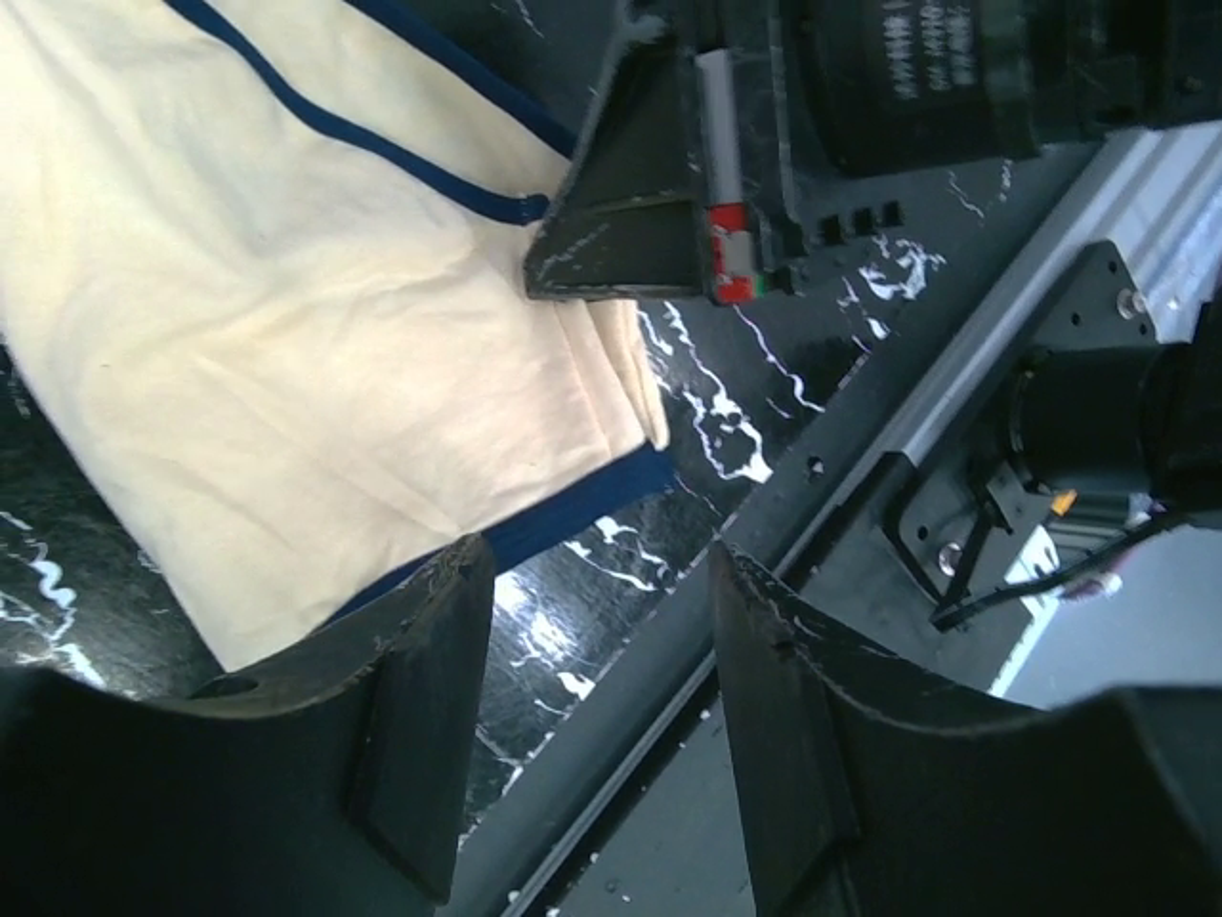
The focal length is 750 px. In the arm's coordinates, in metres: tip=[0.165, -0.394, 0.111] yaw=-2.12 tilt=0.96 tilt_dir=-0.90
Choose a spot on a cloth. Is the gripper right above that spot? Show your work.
Cloth: at (277, 335)
Going straight down, the gripper lands at: (477, 529)
Error right in the picture ~ -0.057 m
Error up in the picture ~ 0.055 m
Picture right, in the arm's axes = (cos(yaw), sin(yaw)) = (cos(-2.12), sin(-2.12)) = (-0.522, -0.853)
Picture up, in the arm's axes = (-sin(yaw), cos(yaw)) = (0.853, -0.522)
Move = error right * picture right + error up * picture up = -0.057 * (-0.522, -0.853) + 0.055 * (0.853, -0.522) = (0.077, 0.020) m
New position = tip + move = (0.165, -0.394) + (0.077, 0.020) = (0.242, -0.374) m
Distance to move = sqrt(0.077**2 + 0.020**2) = 0.080 m
Lined up (within 0.02 m)? 0.080 >= 0.02, so no
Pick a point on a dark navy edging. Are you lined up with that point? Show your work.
Dark navy edging: at (520, 211)
Going straight down, the gripper lands at: (477, 529)
Error right in the picture ~ 0.013 m
Error up in the picture ~ 0.101 m
Picture right, in the arm's axes = (cos(yaw), sin(yaw)) = (cos(-2.12), sin(-2.12)) = (-0.522, -0.853)
Picture up, in the arm's axes = (-sin(yaw), cos(yaw)) = (0.853, -0.522)
Move = error right * picture right + error up * picture up = 0.013 * (-0.522, -0.853) + 0.101 * (0.853, -0.522) = (0.079, -0.064) m
New position = tip + move = (0.165, -0.394) + (0.079, -0.064) = (0.244, -0.458) m
Distance to move = sqrt(0.079**2 + (-0.064)**2) = 0.102 m
Lined up (within 0.02 m)? 0.102 >= 0.02, so no
